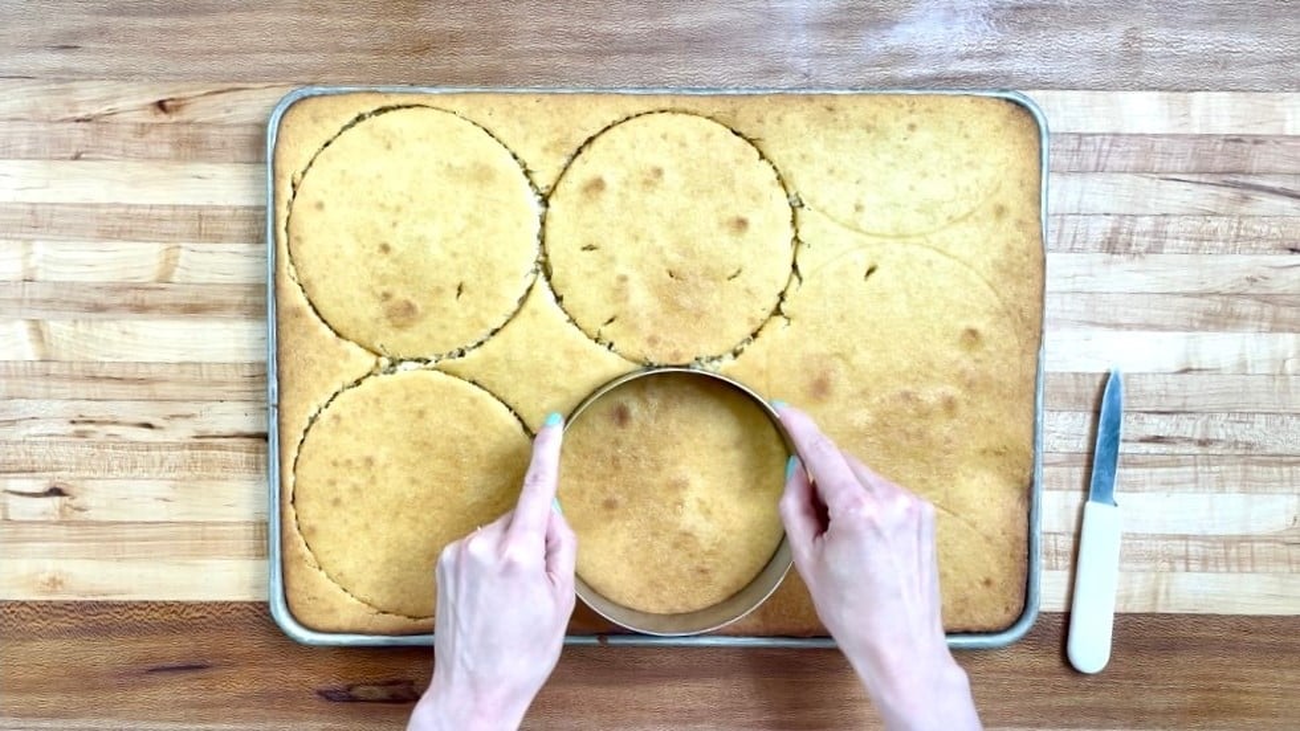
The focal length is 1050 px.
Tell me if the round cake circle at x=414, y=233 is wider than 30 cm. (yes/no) no
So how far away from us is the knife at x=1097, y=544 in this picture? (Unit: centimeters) about 63.7 cm
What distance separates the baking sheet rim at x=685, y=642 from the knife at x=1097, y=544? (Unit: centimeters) about 25.8 cm
